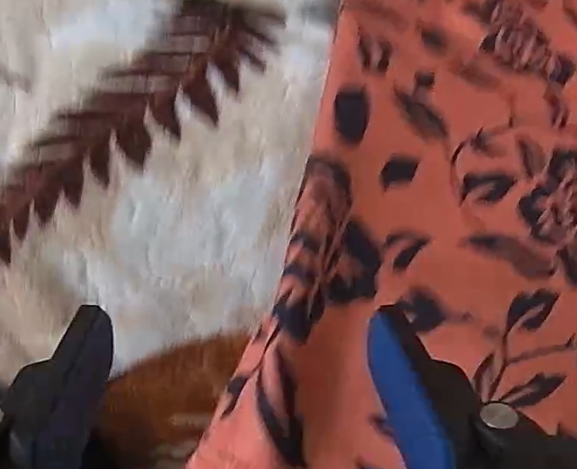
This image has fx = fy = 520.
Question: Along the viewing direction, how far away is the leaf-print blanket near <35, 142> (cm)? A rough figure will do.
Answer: 21 centimetres.

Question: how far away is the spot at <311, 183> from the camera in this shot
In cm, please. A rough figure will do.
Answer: 22 centimetres.

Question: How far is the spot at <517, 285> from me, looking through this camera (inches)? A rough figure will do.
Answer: 9 inches.

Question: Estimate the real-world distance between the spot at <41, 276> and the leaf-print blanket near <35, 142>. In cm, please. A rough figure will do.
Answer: 6 centimetres.

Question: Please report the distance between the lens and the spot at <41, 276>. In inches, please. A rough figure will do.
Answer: 8 inches.

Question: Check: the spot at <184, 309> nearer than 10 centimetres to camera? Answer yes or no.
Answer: No.

